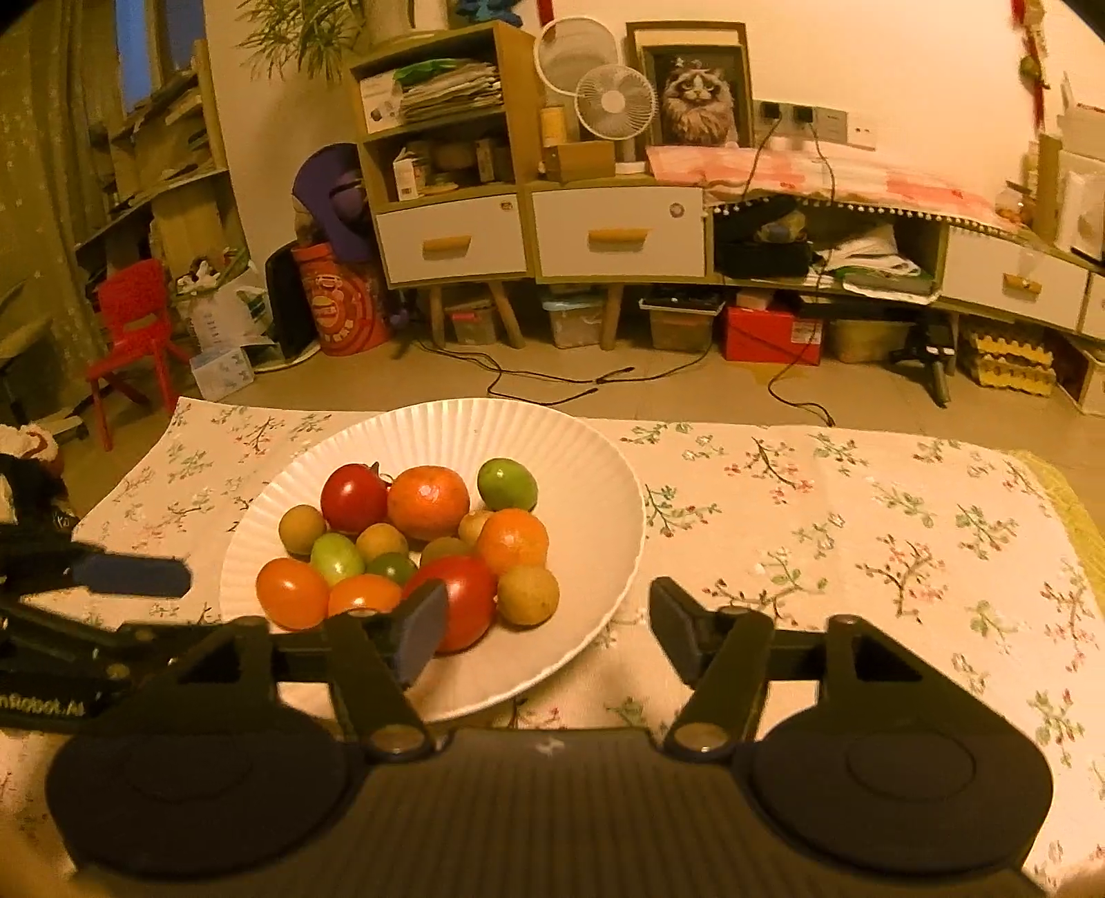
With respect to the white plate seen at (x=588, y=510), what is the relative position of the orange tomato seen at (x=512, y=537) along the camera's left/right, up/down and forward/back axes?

left: 3.5 centimeters, down: 0.9 centimeters, back: 3.4 centimeters

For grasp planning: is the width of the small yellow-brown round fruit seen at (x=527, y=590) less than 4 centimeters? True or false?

true

